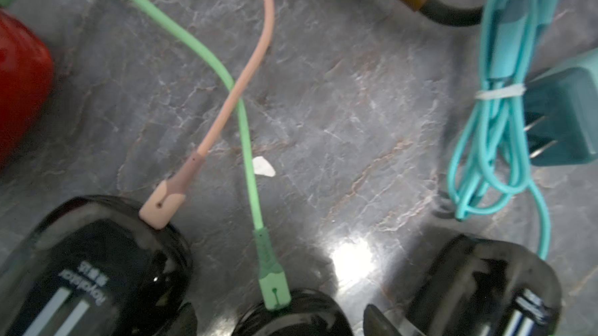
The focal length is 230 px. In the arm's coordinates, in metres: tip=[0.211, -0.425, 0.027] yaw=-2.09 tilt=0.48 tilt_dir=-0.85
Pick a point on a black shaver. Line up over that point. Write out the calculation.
Black shaver: at (77, 280)
Spot straight below the gripper: (282, 317)
Offset right in the picture ≈ -0.068 m
Offset up in the picture ≈ 0.024 m
Picture right, in the arm's axes = (cos(yaw), sin(yaw)) = (cos(-2.09), sin(-2.09)) = (-0.496, -0.868)
Picture up, in the arm's axes = (-sin(yaw), cos(yaw)) = (0.868, -0.496)
Move = offset right × picture right + offset up × picture up = -0.068 × (-0.496, -0.868) + 0.024 × (0.868, -0.496) = (0.055, 0.047) m
Target = tip + move = (0.211, -0.425) + (0.055, 0.047) = (0.266, -0.378) m
Distance to move = √(0.055² + 0.047²) = 0.072 m
Lined up to begin with (within 0.02 m)? 0.072 ≥ 0.02, so no
